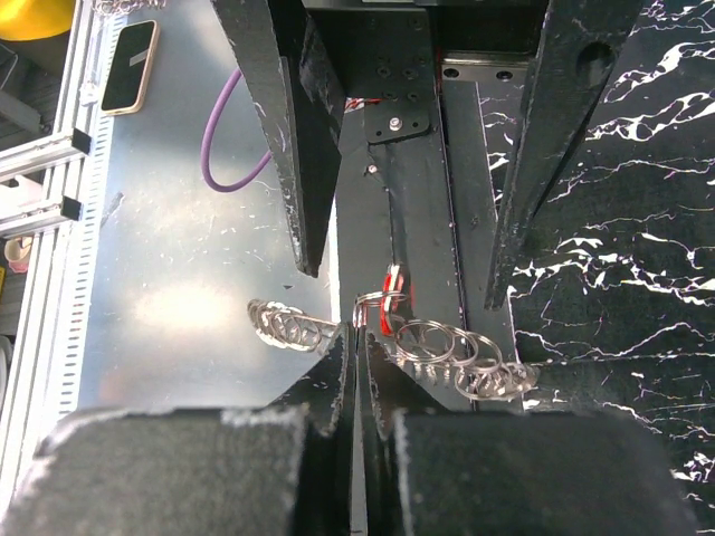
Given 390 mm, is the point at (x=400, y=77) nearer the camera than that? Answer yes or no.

yes

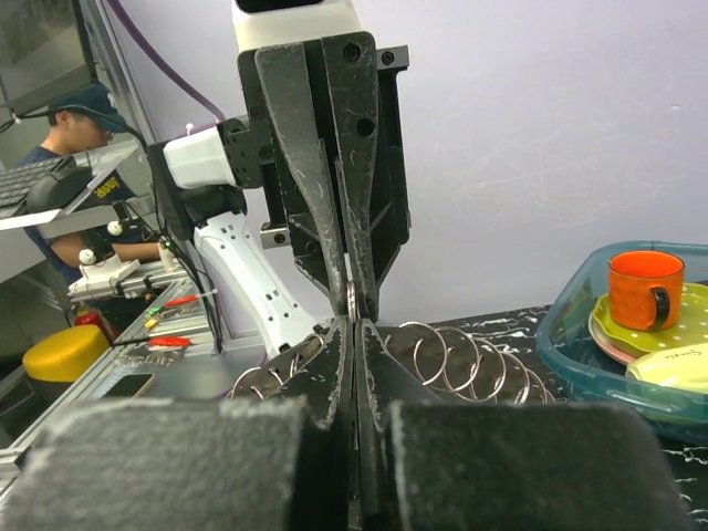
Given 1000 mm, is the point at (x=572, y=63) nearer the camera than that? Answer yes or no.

yes

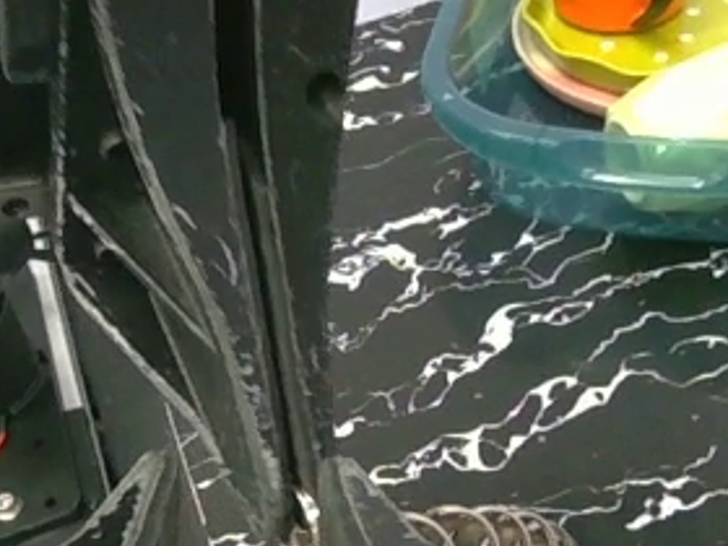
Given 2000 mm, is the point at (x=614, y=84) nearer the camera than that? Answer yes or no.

yes

